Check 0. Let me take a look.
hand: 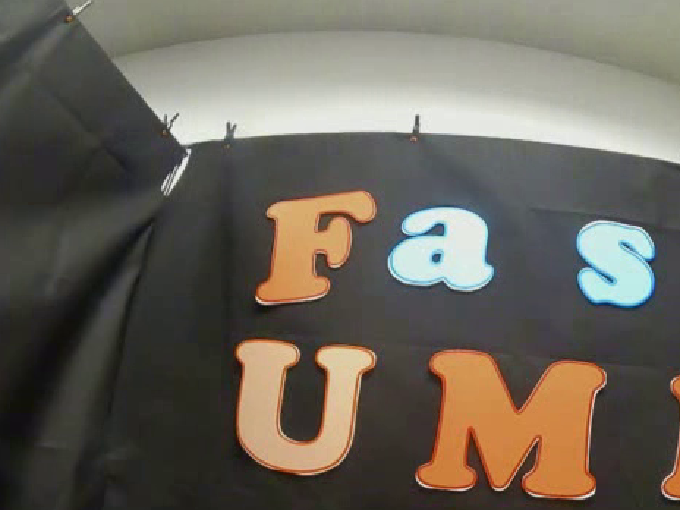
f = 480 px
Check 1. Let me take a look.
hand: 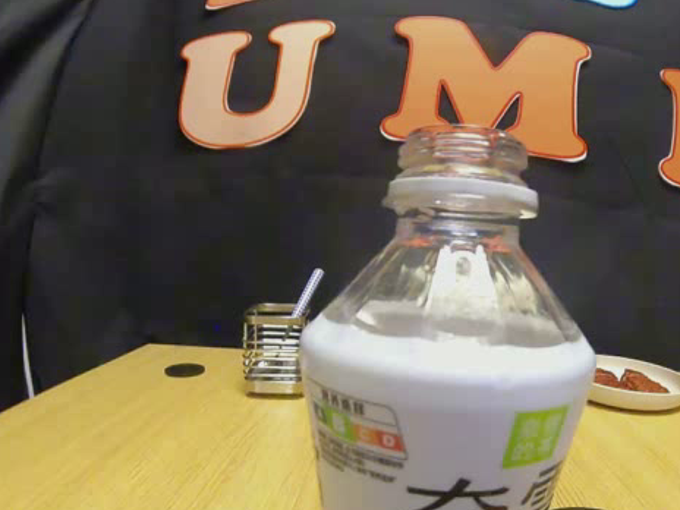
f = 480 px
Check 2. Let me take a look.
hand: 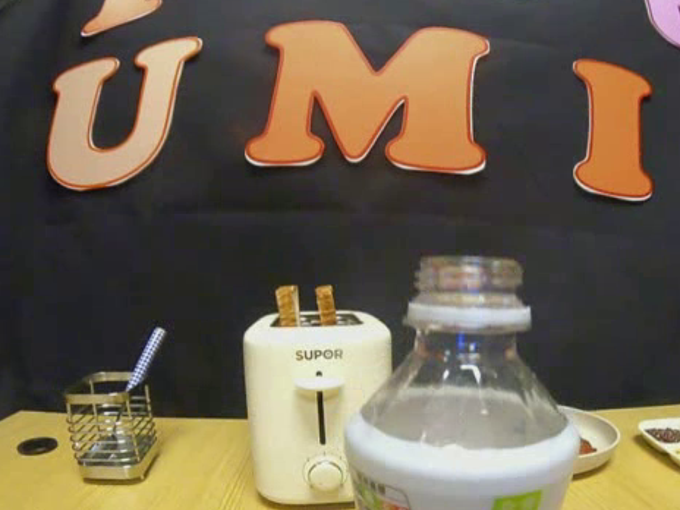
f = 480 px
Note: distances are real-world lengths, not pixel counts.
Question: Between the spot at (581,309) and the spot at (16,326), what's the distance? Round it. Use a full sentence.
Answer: The straight-line distance between the spot at (581,309) and the spot at (16,326) is 0.9 m.

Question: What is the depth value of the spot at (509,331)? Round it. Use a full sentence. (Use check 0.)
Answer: From the lens, the spot at (509,331) is about 0.9 m away.

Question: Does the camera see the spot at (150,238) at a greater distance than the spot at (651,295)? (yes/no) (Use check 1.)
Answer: yes

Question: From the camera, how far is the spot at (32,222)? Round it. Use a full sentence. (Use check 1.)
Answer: By my estimate, the spot at (32,222) is 0.8 m from the camera.

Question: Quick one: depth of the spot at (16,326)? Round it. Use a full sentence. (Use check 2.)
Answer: The camera depth at the spot at (16,326) is 0.7 m.

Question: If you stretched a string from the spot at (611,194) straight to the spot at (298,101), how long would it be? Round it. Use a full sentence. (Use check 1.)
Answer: Between the spot at (611,194) and the spot at (298,101), the distance is 0.6 m.

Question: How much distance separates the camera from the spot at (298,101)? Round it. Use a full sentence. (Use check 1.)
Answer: The distance from the camera to the spot at (298,101) comes out to 0.8 m.

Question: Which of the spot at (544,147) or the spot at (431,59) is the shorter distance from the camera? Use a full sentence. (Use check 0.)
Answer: Measured from the camera, the closer of the spot at (544,147) and the spot at (431,59) is the spot at (544,147).

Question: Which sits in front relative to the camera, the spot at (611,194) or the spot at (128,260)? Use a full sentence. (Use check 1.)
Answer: In the comparison between the spot at (611,194) and the spot at (128,260), the closer to the camera is the spot at (611,194).

